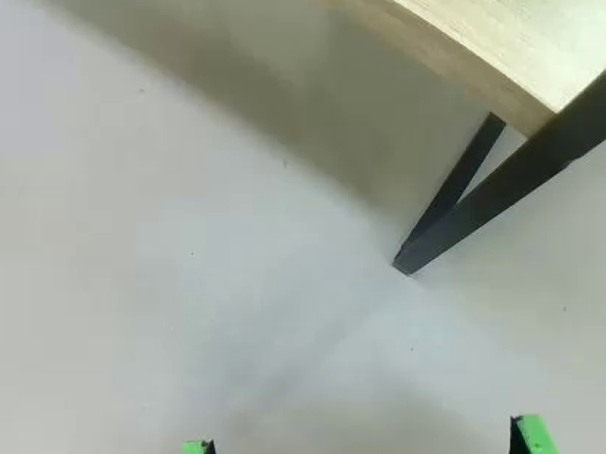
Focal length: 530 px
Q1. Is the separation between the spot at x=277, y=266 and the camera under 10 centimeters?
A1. No

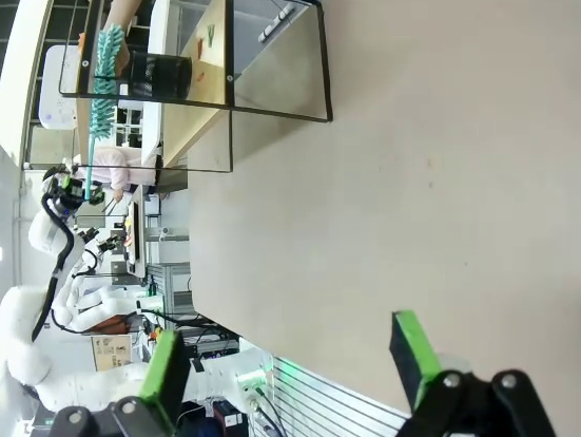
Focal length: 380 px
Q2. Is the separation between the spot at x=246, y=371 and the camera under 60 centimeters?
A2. No

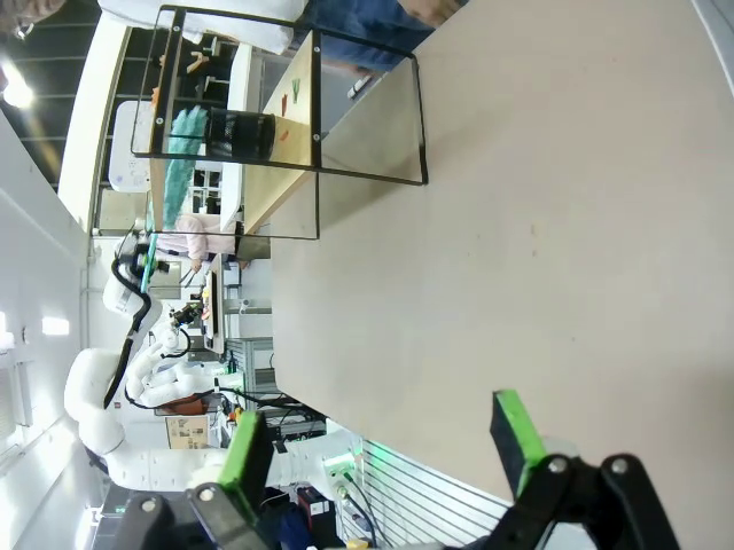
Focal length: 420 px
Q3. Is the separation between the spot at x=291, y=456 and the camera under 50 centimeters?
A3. No

